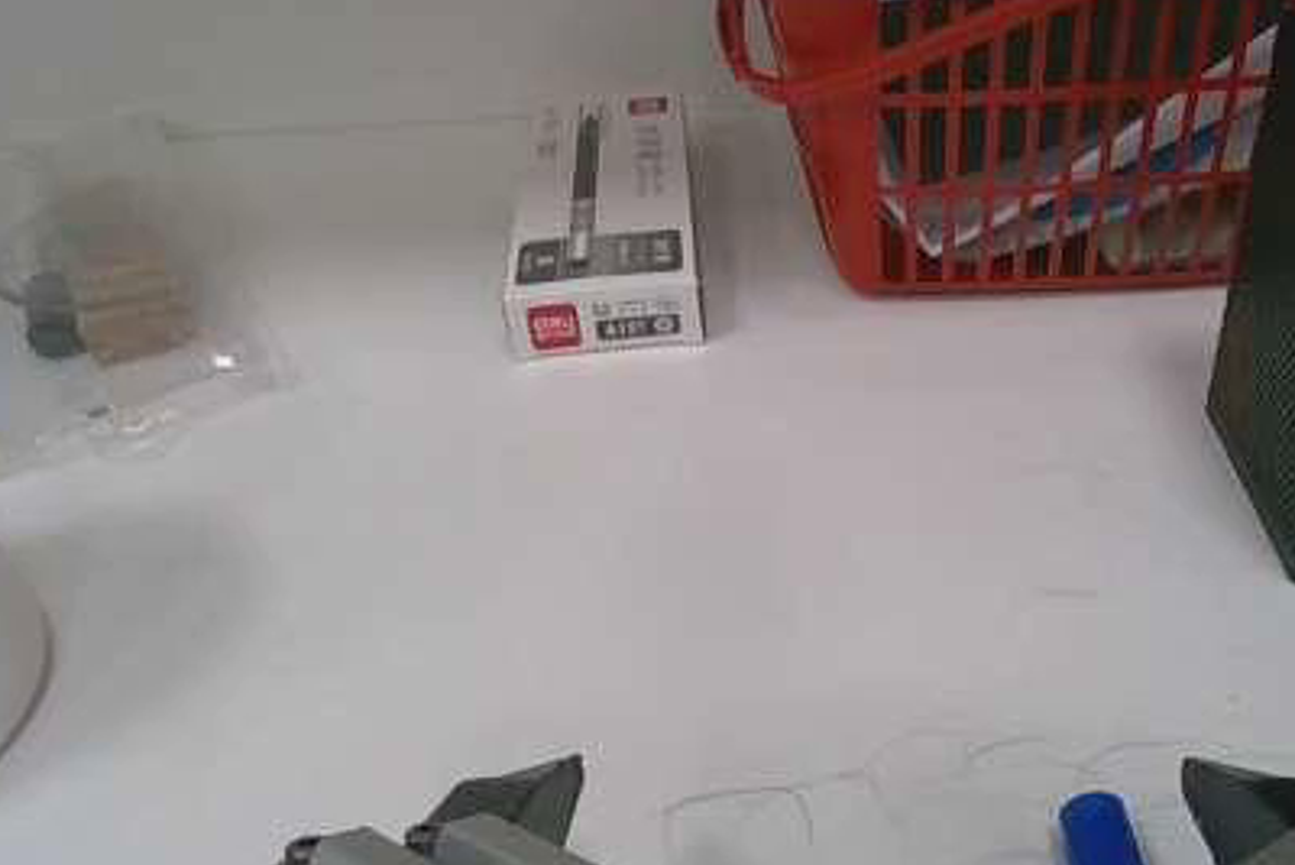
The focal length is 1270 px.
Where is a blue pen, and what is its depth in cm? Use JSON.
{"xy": [1099, 840], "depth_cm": 22.8}
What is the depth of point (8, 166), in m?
0.51
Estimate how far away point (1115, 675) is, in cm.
27.7
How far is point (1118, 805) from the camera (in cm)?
23.7
